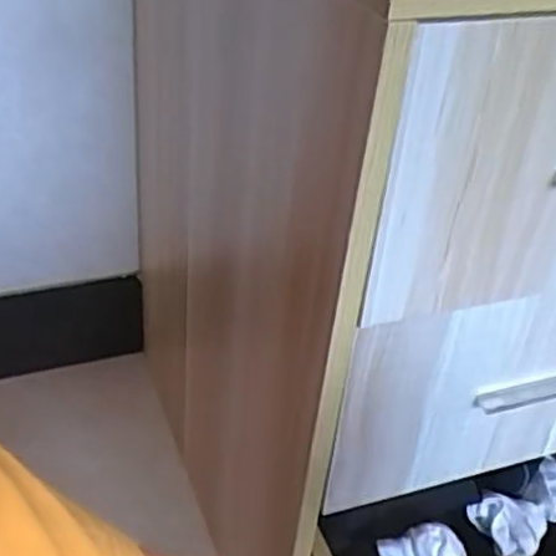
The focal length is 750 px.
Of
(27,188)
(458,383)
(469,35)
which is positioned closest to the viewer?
(469,35)

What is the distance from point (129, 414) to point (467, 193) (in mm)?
815

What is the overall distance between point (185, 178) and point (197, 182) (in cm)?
3.5

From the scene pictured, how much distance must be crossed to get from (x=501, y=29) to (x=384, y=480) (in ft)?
1.14

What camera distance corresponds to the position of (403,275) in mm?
474

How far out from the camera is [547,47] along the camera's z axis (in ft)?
1.35

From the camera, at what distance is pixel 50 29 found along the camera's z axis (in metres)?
0.92

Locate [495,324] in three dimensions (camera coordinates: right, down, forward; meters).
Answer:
(0.151, 0.032, 0.528)

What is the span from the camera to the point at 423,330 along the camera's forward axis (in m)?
0.50

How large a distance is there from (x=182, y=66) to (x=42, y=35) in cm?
20.9

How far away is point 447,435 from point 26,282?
724 millimetres

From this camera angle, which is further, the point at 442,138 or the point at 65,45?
the point at 65,45

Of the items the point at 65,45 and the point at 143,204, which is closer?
the point at 65,45

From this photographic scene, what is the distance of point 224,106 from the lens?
30.12 inches

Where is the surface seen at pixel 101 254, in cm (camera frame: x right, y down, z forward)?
(-25.9, -3.5, 109.1)

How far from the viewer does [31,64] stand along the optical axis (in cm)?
93.1

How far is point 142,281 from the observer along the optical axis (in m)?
1.13

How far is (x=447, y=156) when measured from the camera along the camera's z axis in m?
0.43

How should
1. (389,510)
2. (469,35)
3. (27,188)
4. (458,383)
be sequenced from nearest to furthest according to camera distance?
(469,35) < (458,383) < (389,510) < (27,188)

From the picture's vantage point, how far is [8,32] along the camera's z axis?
0.90 meters

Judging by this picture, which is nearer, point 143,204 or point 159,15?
point 159,15

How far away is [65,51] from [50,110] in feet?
0.26

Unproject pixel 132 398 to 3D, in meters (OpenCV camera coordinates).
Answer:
(-0.227, 0.188, 1.160)
